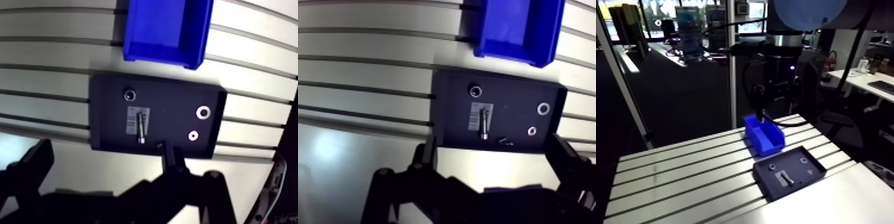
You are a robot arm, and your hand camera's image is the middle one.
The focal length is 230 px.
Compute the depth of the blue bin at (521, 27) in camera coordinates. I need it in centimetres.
32.5 centimetres.
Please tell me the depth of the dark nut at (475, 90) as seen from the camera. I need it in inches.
14.1 inches.
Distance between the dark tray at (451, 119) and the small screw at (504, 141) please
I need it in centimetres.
10.3 centimetres.
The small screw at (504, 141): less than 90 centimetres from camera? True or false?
True.
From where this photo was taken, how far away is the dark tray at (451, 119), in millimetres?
382 millimetres.
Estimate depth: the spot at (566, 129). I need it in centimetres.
39.3 centimetres.
